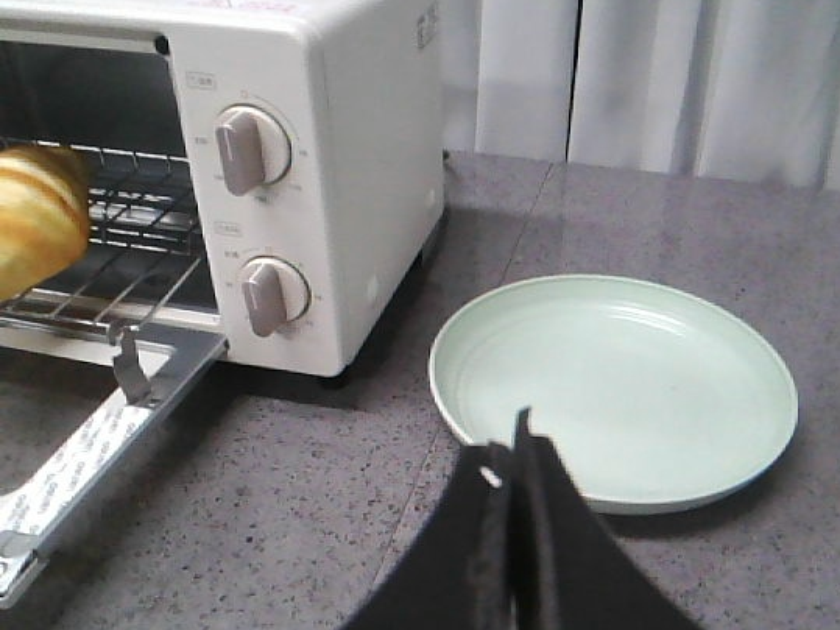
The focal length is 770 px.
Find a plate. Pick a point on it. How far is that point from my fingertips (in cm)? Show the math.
Where the fingertips would meet: pixel (513, 501), depth ≈ 11.7 cm
Plate: pixel (663, 401), depth ≈ 42.8 cm
Forward = object depth − fingertip depth = 42.8 − 11.7 = 31.1 cm
Right of the fingertips ≈ 9.1 cm
Down from the fingertips ≈ 3.0 cm
Straight-line distance = √(forward² + right² + down²) = √(31.1² + 9.1² + 3.0²) = 32.5 cm
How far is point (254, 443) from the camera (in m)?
0.40
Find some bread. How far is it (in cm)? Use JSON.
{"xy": [42, 180], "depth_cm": 38.7}
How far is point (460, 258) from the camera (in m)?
0.57
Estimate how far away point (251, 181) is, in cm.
33.8
